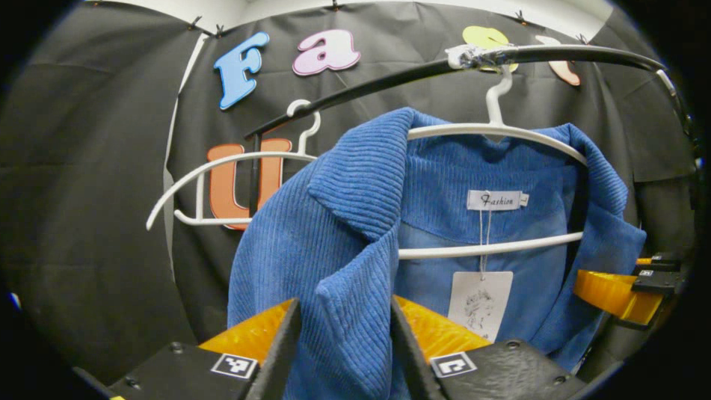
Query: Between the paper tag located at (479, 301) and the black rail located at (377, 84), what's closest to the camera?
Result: paper tag
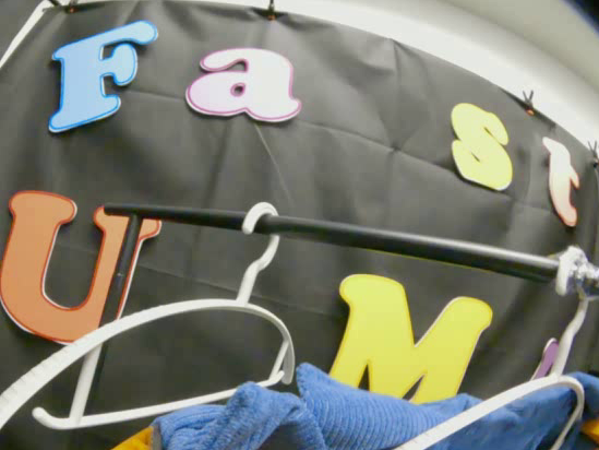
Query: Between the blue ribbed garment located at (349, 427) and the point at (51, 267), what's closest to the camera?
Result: blue ribbed garment located at (349, 427)
